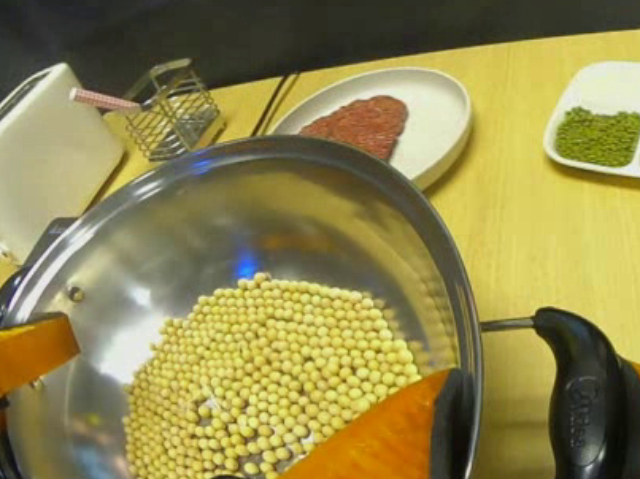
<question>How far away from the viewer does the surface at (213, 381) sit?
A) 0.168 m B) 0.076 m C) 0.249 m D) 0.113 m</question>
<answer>C</answer>
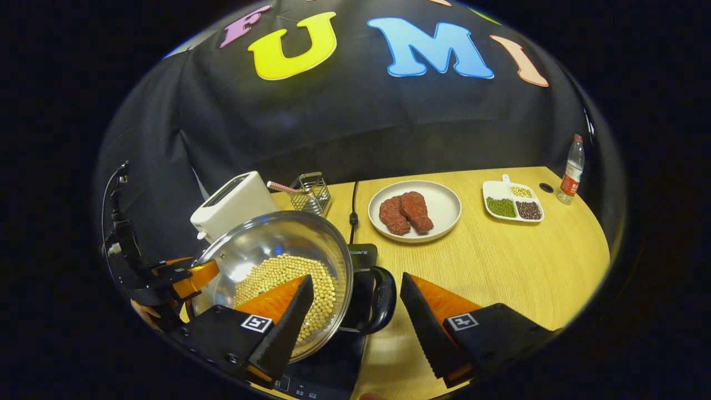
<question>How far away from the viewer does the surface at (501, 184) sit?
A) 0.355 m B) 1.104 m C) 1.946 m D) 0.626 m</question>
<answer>A</answer>
